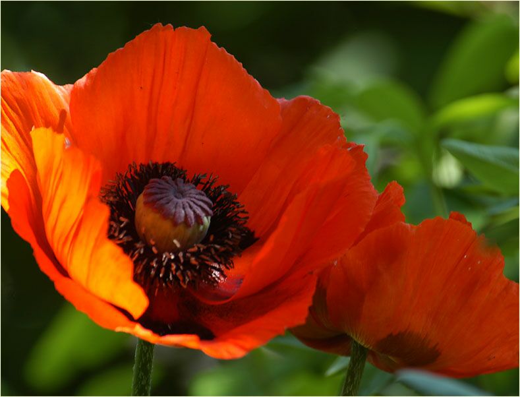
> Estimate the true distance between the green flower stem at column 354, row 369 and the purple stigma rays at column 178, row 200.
Roughly 7.2 cm.
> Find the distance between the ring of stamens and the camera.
Roughly 40.2 cm.
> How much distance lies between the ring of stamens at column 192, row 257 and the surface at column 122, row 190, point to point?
Roughly 3.3 cm.
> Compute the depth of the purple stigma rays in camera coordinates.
Roughly 39.8 cm.
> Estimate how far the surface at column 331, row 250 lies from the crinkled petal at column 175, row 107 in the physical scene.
Roughly 7.8 cm.
